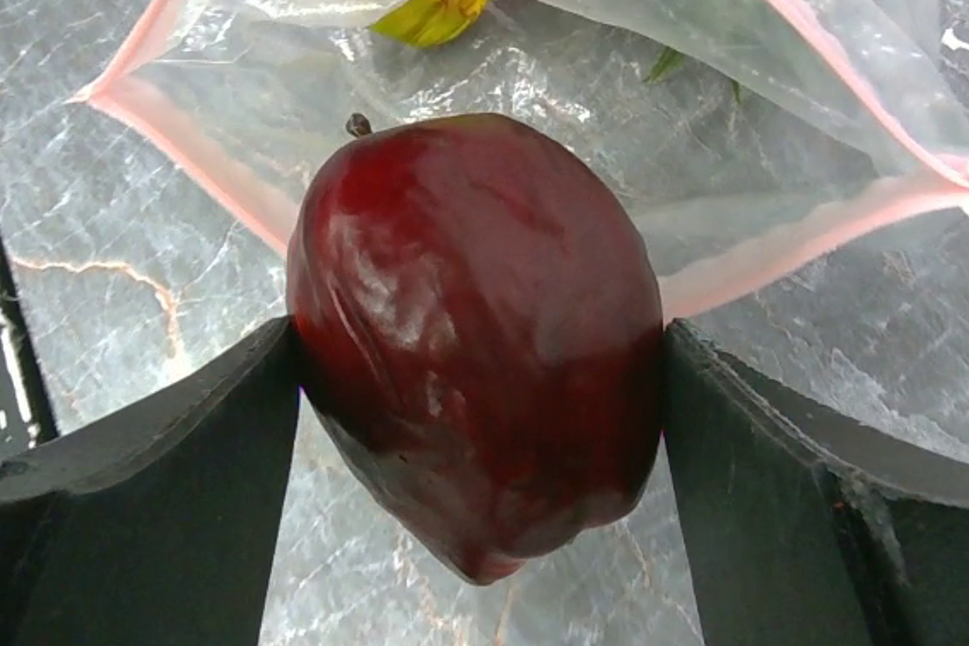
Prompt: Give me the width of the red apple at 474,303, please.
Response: Approx. 0.067 metres.

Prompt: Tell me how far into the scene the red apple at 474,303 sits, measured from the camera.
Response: Approx. 0.117 metres.

